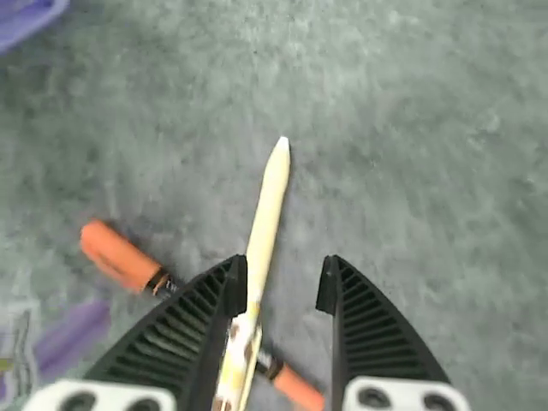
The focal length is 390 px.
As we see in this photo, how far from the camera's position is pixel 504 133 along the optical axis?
161 mm

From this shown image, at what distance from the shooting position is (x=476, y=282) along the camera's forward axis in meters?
0.168

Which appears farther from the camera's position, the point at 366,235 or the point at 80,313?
the point at 80,313

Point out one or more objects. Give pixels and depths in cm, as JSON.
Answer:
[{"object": "cream pen", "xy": [266, 197], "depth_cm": 17.1}]

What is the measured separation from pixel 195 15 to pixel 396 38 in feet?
0.291

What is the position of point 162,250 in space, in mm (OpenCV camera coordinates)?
(-58, 21, 185)

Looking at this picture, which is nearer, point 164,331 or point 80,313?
point 164,331

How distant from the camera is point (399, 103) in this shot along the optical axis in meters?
0.166

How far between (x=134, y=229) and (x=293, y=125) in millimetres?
90

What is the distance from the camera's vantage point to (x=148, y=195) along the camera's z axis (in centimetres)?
18.3

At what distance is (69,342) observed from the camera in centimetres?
19.5

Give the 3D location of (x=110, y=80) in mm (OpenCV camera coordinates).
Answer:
(-81, -59, 181)

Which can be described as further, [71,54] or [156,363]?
[71,54]

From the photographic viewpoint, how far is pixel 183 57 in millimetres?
176

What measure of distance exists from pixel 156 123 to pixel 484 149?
0.145 m

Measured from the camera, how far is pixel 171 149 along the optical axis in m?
0.180

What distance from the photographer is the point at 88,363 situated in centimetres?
19.5

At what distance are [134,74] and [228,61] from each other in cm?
4.5
